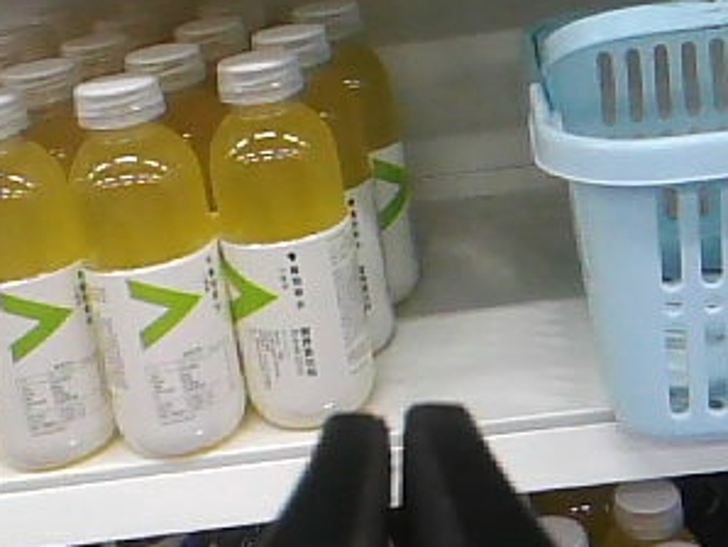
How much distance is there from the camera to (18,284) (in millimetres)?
566

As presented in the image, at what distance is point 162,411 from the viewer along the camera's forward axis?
58.3cm

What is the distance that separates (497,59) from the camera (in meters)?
0.863

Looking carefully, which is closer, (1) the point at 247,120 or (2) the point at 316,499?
(2) the point at 316,499

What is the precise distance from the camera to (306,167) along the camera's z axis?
56.8 cm

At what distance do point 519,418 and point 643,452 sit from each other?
0.060 metres

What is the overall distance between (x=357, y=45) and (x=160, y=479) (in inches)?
10.41

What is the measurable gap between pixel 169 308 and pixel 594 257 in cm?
19.7

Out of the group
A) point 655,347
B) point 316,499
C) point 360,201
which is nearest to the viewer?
point 316,499

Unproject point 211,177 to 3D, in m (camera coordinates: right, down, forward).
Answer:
(-0.073, -0.046, 0.578)

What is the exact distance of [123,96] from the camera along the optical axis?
548mm

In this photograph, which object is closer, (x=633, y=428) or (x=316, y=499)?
(x=316, y=499)

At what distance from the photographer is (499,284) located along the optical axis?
0.741 metres

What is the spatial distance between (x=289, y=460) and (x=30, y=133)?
0.203 meters

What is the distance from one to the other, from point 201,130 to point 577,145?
196 mm

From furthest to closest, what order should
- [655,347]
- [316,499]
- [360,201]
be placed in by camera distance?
1. [360,201]
2. [655,347]
3. [316,499]

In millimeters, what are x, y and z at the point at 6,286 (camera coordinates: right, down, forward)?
(-166, 6, 566)

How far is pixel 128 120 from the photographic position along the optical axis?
1.805 feet

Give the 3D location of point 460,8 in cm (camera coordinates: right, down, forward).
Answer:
(6.9, -18.9, 85.1)

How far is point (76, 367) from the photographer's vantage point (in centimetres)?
59.0

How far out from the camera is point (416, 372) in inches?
25.64

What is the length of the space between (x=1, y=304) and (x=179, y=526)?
137 mm

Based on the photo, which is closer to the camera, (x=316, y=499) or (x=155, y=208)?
(x=316, y=499)
